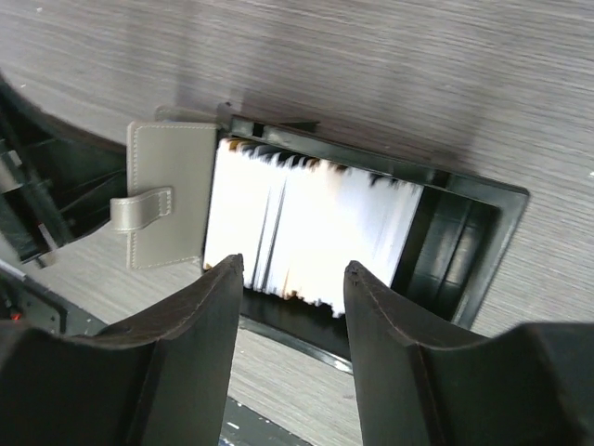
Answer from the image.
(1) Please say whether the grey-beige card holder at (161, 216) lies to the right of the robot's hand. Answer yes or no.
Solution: No.
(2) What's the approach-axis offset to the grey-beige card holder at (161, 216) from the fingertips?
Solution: 0.072 m.
